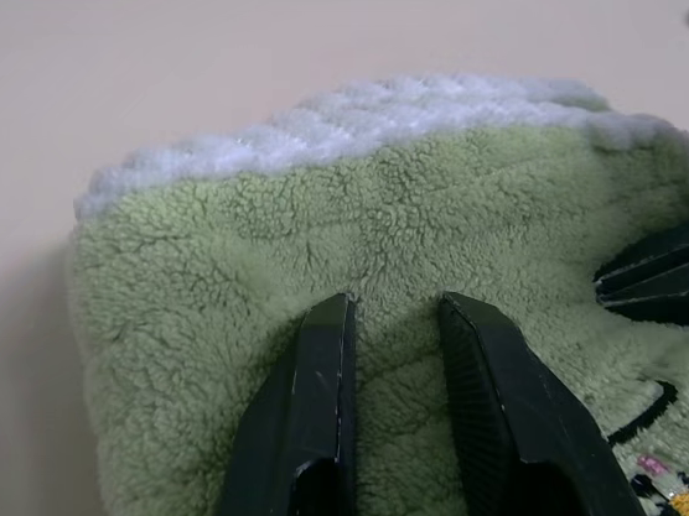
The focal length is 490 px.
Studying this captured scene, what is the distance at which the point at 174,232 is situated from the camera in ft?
0.30

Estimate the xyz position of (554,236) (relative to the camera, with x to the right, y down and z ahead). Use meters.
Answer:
(0.050, -0.005, 0.115)

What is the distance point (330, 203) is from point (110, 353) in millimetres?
52

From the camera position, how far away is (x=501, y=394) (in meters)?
0.06

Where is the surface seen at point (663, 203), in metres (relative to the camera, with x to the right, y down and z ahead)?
(0.084, -0.014, 0.126)

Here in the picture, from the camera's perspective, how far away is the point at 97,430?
7.8 centimetres

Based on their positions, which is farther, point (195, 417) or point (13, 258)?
point (13, 258)

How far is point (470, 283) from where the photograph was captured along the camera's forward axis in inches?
4.20

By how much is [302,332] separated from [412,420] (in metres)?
0.03

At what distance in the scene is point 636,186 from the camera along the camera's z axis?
126 mm

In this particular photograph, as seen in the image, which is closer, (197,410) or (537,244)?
(197,410)

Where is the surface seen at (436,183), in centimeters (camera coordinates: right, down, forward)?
(2.1, -1.7, 11.1)

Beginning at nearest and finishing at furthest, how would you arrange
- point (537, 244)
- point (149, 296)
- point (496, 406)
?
point (496, 406) → point (149, 296) → point (537, 244)

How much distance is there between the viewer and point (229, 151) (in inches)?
4.18

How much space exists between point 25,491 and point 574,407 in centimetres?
8.7

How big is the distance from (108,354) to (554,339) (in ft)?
0.28

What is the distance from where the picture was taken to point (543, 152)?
11.9cm

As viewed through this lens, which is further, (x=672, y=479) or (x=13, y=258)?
(x=13, y=258)

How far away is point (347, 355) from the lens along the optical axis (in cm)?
8.1

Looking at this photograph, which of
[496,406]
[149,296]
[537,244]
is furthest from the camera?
[537,244]

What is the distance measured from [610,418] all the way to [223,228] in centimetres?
8.0

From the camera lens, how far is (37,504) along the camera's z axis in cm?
7.8
